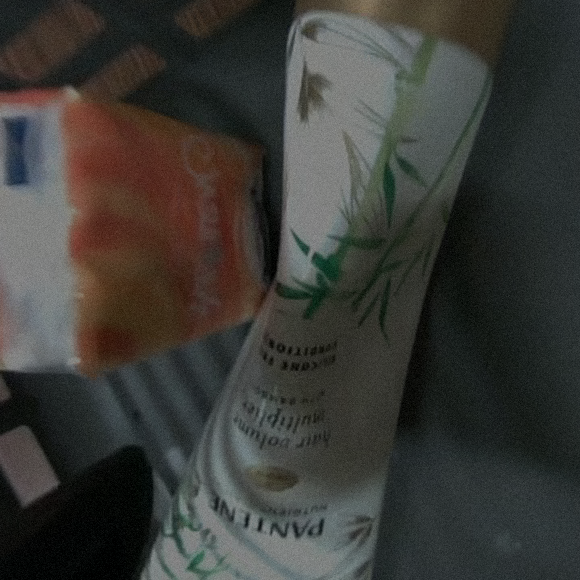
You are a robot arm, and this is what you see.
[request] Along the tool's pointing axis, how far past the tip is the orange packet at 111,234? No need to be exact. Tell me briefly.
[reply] 0.02 meters forward.
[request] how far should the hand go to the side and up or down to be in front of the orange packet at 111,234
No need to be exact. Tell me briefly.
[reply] You'd go 0.05 meters left and 0.04 meters up.
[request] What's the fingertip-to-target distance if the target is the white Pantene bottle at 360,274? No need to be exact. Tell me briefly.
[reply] Around 0.04 meters, I'd say.
